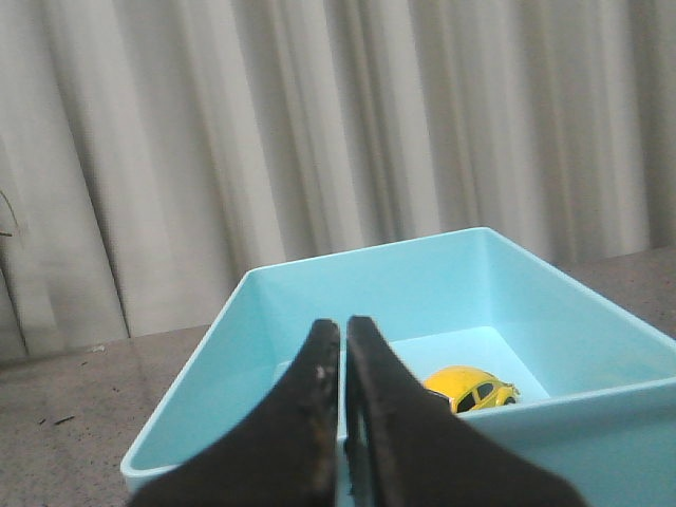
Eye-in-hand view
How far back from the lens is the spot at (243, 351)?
roughly 41.9cm
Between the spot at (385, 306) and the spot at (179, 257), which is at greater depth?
the spot at (179, 257)
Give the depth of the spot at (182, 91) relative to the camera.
roughly 67.6cm
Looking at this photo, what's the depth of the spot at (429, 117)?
roughly 64.9cm
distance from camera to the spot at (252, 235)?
roughly 70.3cm
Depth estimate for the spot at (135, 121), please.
roughly 66.2cm
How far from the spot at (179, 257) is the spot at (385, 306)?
roughly 32.0cm
